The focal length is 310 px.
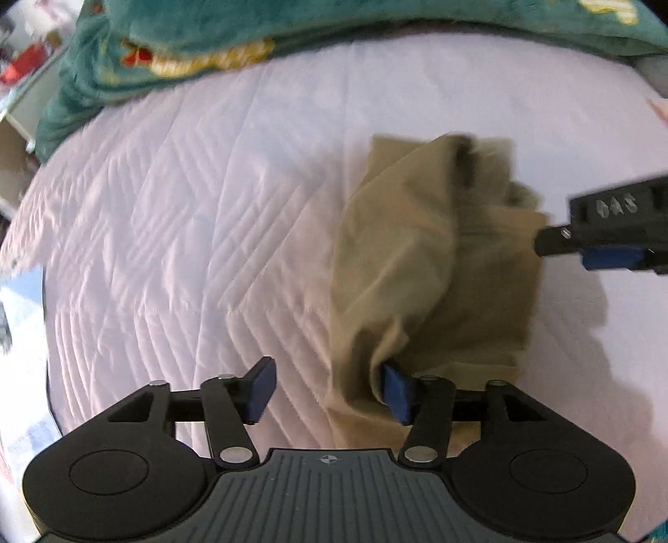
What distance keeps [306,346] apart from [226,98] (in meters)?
0.366

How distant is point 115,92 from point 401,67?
1.714 ft

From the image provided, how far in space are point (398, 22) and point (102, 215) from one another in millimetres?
555

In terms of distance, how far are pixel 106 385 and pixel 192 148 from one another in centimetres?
29.2

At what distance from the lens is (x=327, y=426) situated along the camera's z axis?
0.691 ft

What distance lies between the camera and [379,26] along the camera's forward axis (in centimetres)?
38.7

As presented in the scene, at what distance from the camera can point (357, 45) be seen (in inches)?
15.53

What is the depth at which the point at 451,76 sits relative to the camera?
13.44 inches

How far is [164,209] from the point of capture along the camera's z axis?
0.306 metres

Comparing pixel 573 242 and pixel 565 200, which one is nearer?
pixel 573 242

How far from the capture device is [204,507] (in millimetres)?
42

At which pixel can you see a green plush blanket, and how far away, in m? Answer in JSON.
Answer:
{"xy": [188, 50], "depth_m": 0.353}

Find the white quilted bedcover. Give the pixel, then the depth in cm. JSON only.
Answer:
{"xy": [167, 251], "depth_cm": 28.3}

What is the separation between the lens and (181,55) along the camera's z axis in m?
0.362

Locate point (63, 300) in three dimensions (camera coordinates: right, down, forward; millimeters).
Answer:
(-323, 23, 279)

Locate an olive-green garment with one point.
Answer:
[439,272]

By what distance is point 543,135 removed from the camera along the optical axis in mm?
284

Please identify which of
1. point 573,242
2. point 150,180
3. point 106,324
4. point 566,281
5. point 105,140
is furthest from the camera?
point 105,140

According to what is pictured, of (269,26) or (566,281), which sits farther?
(269,26)

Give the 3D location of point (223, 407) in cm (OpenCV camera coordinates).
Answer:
(-2.8, 3.5, 7.8)
